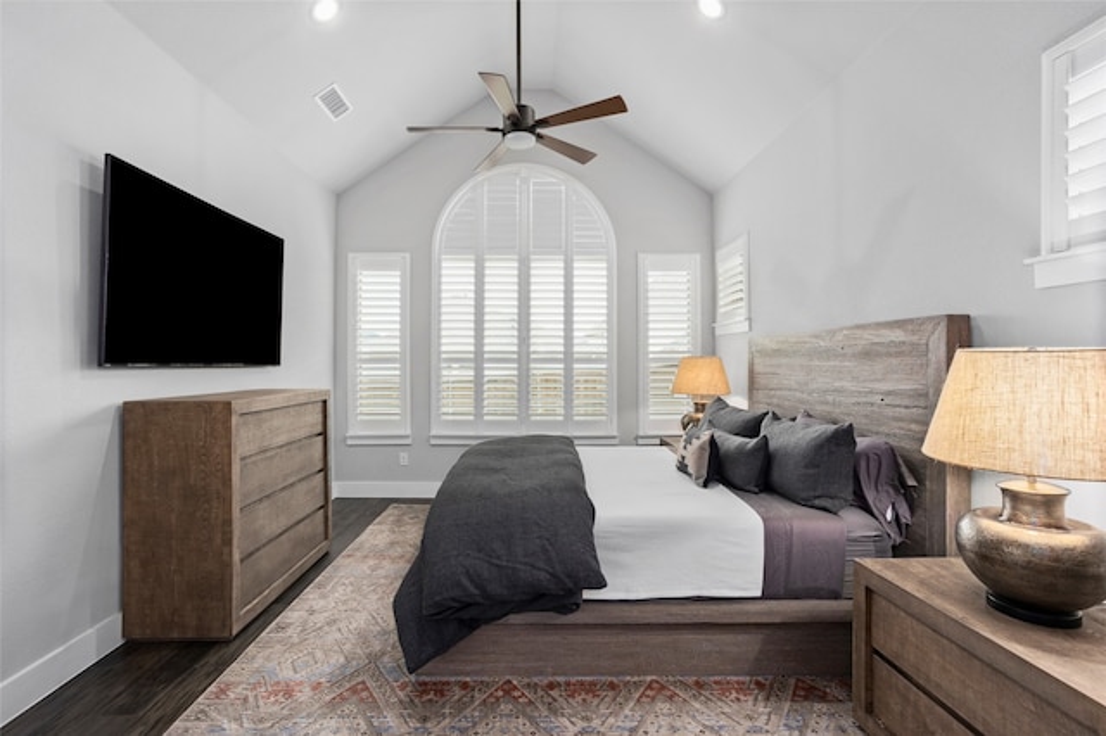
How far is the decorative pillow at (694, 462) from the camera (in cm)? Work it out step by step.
Endpoints: (704, 429), (700, 487)
Physical size ≈ 28.2 cm
Size in the image = √((704 - 700)² + (487 - 429)²) = 58 px
Focal length ≈ 520 px
Depth = focal length × physical size / size in the image = 520 × 28.2 / 58 = 252.8 cm
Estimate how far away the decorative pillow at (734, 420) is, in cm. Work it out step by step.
Endpoints: (705, 410), (761, 425)
Physical size ≈ 33.7 cm
Size in the image = √((761 - 705)² + (425 - 410)²) = 58 px
Depth = focal length × physical size / size in the image = 520 × 33.7 / 58 = 302.1 cm
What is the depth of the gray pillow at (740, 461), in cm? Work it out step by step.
Endpoints: (741, 436), (741, 491)
Physical size ≈ 25.5 cm
Size in the image = 491 - 436 = 55 px
Depth = focal length × physical size / size in the image = 520 × 25.5 / 55 = 241.1 cm
